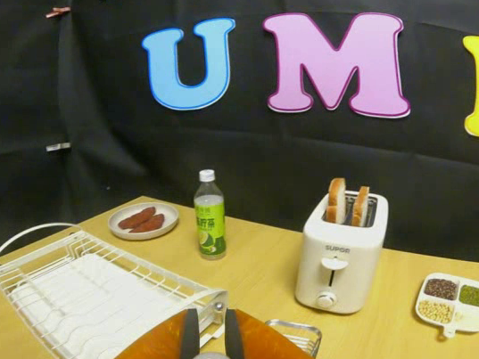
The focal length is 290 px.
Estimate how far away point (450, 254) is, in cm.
57.9
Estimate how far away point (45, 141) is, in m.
0.956
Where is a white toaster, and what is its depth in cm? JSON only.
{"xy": [340, 256], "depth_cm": 37.1}
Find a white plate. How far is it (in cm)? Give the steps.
Pixel: (134, 208)
Opposite edges: (109, 227), (179, 215)
Span in the image = sqrt((179 - 109)^2 + (227 - 215)^2) = 71 px
Actual span: about 19.3 cm
Depth = focal length * actual span / span in the image = 290 * 19.3 / 71 = 78.8 cm
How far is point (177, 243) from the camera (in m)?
0.669
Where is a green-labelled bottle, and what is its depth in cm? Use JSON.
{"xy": [210, 198], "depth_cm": 55.0}
